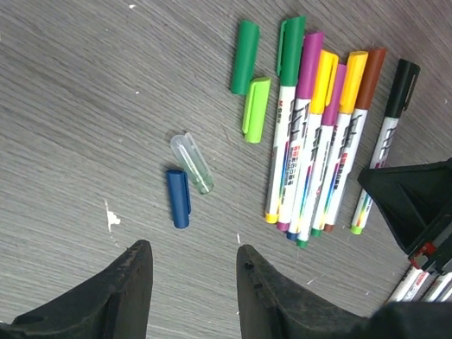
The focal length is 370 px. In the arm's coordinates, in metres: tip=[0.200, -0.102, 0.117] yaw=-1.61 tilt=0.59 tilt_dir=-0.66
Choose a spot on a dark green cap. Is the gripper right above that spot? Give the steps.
Dark green cap: pixel (248, 38)
Going straight down, the gripper lands at: (134, 175)
Error right in the image ~ 0.069 m
Error up in the image ~ 0.081 m
Image right, in the arm's axes = (cos(yaw), sin(yaw)) = (cos(-1.61), sin(-1.61)) = (-0.039, -0.999)
Image up, in the arm's axes = (-sin(yaw), cos(yaw)) = (0.999, -0.039)
Move = error right * image right + error up * image up = 0.069 * (-0.039, -0.999) + 0.081 * (0.999, -0.039) = (0.078, -0.072) m
New position = tip + move = (0.200, -0.102) + (0.078, -0.072) = (0.278, -0.174) m
Length of the move = sqrt(0.078**2 + (-0.072)**2) = 0.106 m
Lined up (within 0.02 m)? 0.106 >= 0.02, so no
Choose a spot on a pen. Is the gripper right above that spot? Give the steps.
Pen: pixel (408, 70)
Going straight down, the gripper lands at: (134, 175)
Error right in the image ~ 0.200 m
Error up in the image ~ 0.062 m
Image right, in the arm's axes = (cos(yaw), sin(yaw)) = (cos(-1.61), sin(-1.61)) = (-0.039, -0.999)
Image up, in the arm's axes = (-sin(yaw), cos(yaw)) = (0.999, -0.039)
Move = error right * image right + error up * image up = 0.200 * (-0.039, -0.999) + 0.062 * (0.999, -0.039) = (0.054, -0.202) m
New position = tip + move = (0.200, -0.102) + (0.054, -0.202) = (0.254, -0.304) m
Length of the move = sqrt(0.054**2 + (-0.202)**2) = 0.209 m
Lined up (within 0.02 m)? 0.209 >= 0.02, so no
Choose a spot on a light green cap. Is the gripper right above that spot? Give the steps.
Light green cap: pixel (256, 103)
Going straight down, the gripper lands at: (134, 175)
Error right in the image ~ 0.077 m
Error up in the image ~ 0.043 m
Image right, in the arm's axes = (cos(yaw), sin(yaw)) = (cos(-1.61), sin(-1.61)) = (-0.039, -0.999)
Image up, in the arm's axes = (-sin(yaw), cos(yaw)) = (0.999, -0.039)
Move = error right * image right + error up * image up = 0.077 * (-0.039, -0.999) + 0.043 * (0.999, -0.039) = (0.040, -0.079) m
New position = tip + move = (0.200, -0.102) + (0.040, -0.079) = (0.240, -0.181) m
Length of the move = sqrt(0.040**2 + (-0.079)**2) = 0.089 m
Lined up (within 0.02 m)? 0.089 >= 0.02, so no
